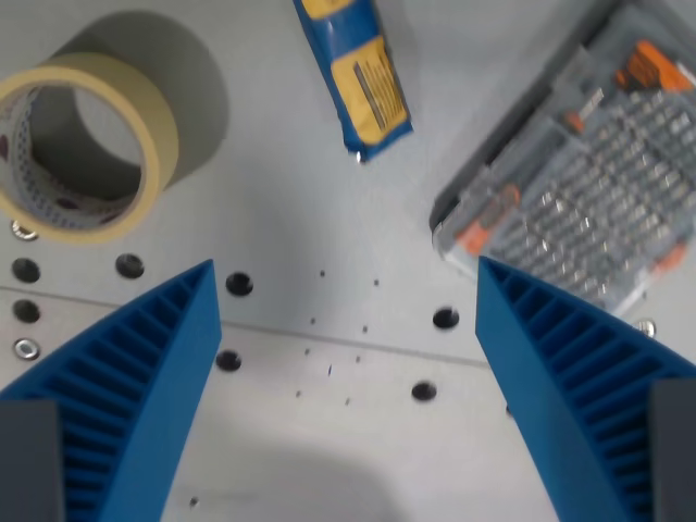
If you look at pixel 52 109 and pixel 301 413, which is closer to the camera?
pixel 52 109

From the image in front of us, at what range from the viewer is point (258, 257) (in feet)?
1.392

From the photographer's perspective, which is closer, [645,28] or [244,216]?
[645,28]

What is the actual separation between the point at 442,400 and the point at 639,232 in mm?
176

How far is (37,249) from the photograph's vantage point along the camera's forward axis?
1.381 feet

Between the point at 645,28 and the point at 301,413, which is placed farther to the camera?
the point at 301,413

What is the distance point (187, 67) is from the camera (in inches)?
14.73

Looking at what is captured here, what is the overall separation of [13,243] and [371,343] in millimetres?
239

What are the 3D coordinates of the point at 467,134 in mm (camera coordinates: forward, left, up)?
(391, -69, 79)

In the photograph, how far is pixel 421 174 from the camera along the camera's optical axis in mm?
401

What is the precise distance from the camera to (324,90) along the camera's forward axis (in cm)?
38.0

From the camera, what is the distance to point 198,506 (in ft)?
1.681

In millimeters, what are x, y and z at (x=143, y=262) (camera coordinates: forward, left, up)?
(426, 134, 4)

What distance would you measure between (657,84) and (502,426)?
255mm

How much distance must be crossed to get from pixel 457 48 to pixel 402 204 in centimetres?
9.6

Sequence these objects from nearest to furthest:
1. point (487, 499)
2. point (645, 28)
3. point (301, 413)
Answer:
point (645, 28)
point (301, 413)
point (487, 499)

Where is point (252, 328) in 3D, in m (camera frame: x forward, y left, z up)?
(0.447, 0.067, -0.041)

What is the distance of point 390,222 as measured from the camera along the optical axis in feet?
1.360

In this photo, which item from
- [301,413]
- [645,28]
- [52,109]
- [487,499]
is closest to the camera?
[645,28]

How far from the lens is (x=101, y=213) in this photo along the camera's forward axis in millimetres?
382

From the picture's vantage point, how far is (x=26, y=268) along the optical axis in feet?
1.400

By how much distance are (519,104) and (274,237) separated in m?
0.168

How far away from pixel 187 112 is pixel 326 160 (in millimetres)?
85
